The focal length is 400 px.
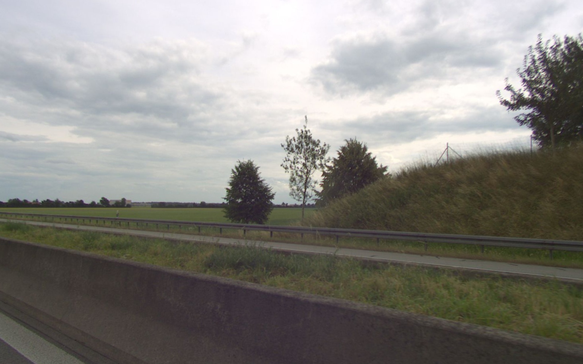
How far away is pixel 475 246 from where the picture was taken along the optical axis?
17.2 m

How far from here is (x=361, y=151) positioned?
3653 cm

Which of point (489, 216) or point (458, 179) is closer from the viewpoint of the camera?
point (489, 216)

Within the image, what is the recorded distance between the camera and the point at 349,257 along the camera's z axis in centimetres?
1314

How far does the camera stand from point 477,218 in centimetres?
1875

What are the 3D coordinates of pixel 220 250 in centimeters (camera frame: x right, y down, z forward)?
(-257, 240, 1401)

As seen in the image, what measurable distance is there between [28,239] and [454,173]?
2082 centimetres

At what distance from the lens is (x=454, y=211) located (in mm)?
19727

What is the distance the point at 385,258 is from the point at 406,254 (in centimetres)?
187

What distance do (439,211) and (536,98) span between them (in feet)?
24.9

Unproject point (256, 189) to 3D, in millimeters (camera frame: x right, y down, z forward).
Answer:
(-3302, 684, 36776)

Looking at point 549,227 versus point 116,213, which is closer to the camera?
point 549,227

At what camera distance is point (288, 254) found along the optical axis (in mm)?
13445

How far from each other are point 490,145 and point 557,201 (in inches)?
235

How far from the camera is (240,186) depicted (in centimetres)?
3824

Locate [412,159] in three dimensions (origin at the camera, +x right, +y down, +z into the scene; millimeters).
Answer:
(7748, -1389, 26073)

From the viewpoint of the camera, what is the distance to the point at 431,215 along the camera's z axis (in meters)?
20.3

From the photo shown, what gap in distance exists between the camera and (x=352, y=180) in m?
35.1

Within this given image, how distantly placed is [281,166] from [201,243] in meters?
11.3

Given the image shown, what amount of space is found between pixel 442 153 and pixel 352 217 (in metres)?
7.48

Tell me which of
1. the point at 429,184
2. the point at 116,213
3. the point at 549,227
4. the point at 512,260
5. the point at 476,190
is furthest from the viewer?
the point at 116,213

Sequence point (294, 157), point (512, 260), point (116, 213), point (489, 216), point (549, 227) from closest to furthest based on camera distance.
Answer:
point (512, 260), point (549, 227), point (489, 216), point (294, 157), point (116, 213)

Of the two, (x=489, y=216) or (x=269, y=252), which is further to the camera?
(x=489, y=216)
